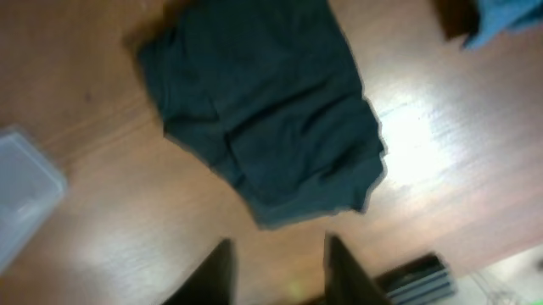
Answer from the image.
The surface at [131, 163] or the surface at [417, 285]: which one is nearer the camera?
The surface at [131, 163].

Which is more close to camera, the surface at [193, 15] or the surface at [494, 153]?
The surface at [193, 15].

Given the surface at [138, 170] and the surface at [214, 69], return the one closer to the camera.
The surface at [214, 69].

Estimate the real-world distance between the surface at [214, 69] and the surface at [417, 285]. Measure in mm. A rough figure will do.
~347 millimeters.

